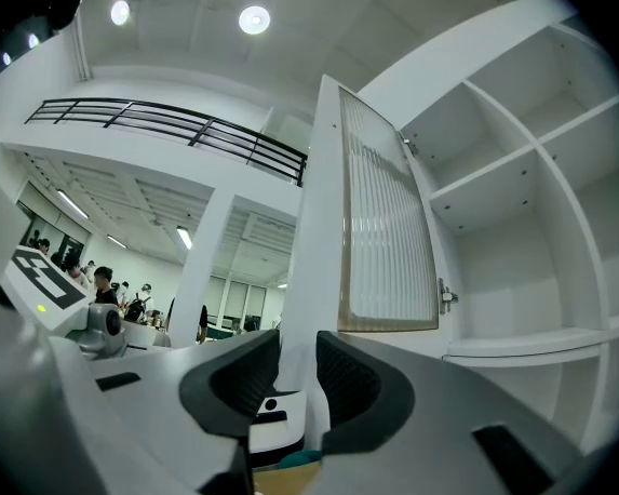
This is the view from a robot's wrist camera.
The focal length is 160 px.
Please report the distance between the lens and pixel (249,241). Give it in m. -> 2.747 m
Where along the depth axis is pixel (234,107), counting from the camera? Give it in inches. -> 91.0 in
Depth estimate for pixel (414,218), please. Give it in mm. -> 259 mm
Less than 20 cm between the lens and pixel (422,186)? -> no
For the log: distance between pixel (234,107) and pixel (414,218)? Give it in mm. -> 3606 mm
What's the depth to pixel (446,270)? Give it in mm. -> 285 mm
